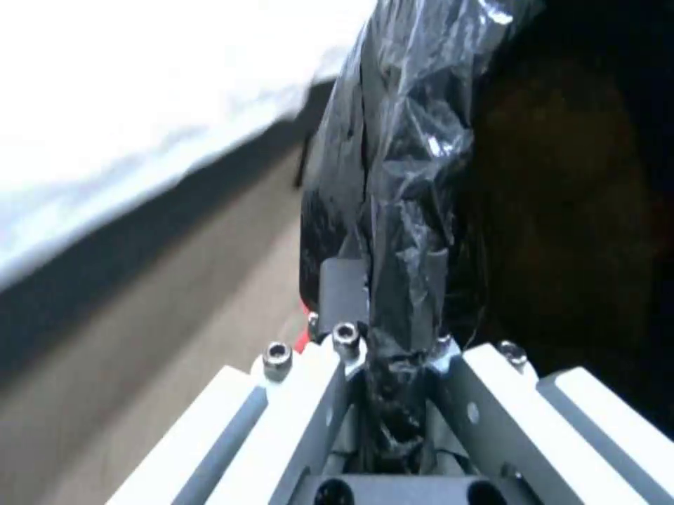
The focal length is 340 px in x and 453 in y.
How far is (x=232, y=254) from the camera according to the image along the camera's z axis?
75.9 centimetres

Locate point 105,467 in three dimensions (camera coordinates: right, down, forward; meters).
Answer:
(-0.321, 0.230, 0.475)

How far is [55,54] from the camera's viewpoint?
0.797 feet

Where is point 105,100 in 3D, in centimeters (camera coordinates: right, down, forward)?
(-19.1, -9.4, 28.4)

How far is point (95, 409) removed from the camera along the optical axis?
51.1cm

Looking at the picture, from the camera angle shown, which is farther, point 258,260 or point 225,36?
point 258,260

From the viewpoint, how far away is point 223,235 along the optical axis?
783 mm

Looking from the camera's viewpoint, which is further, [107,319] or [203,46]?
[107,319]

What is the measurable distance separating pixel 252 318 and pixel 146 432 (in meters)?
0.234

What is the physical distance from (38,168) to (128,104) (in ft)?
0.260

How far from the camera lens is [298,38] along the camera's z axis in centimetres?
48.5

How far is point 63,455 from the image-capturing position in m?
0.466

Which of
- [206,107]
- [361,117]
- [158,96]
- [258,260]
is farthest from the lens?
[258,260]

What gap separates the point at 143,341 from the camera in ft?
1.933

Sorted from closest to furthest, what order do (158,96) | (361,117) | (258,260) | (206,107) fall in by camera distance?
(361,117), (158,96), (206,107), (258,260)

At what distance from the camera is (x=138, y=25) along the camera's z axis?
28.3 cm

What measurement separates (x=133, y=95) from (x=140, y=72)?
1.6 cm

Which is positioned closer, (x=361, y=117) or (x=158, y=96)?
(x=361, y=117)

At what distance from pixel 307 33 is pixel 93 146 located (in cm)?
31.3

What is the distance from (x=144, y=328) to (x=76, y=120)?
40.0 cm

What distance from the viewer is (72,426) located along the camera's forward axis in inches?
19.25

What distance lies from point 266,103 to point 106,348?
40.4 cm

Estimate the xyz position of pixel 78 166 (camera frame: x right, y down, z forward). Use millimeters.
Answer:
(-224, -55, 298)
